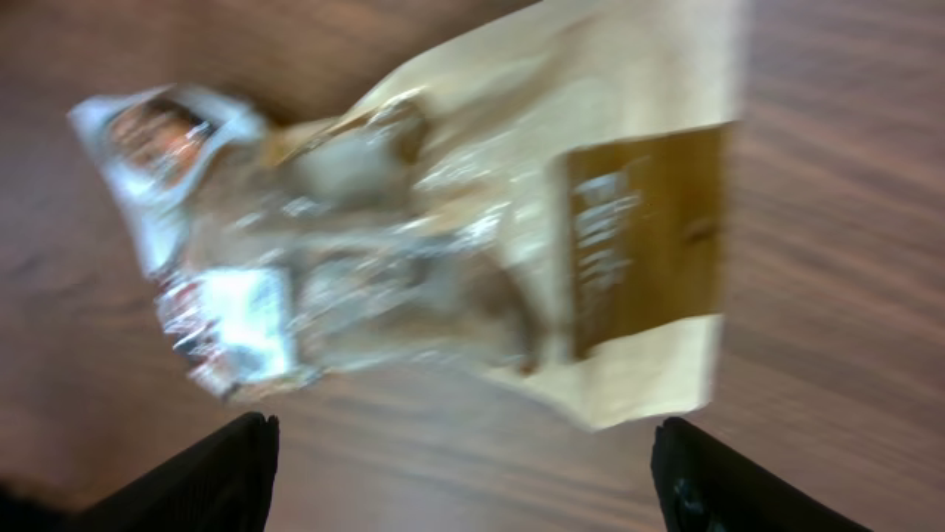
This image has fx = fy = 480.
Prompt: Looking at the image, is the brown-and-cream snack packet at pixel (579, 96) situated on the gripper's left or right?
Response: right

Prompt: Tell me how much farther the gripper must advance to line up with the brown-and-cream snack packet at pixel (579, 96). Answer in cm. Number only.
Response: 8.0

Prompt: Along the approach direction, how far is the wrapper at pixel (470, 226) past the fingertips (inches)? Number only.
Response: 3.0

